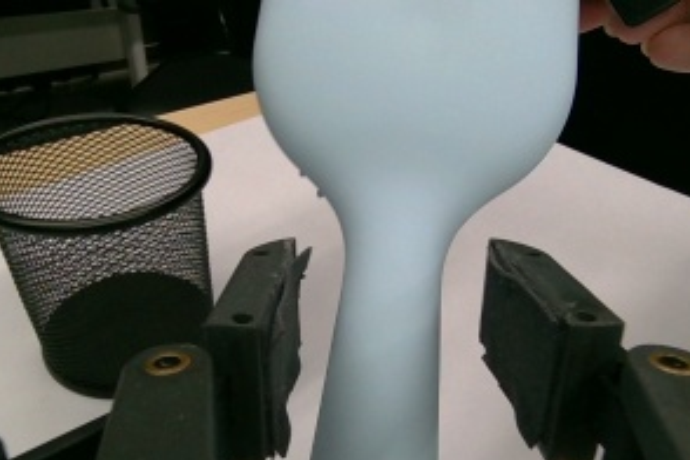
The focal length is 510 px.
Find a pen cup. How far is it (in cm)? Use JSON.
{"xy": [80, 184], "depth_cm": 23.0}
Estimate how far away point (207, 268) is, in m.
0.235
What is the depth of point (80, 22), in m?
1.468
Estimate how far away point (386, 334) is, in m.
0.102
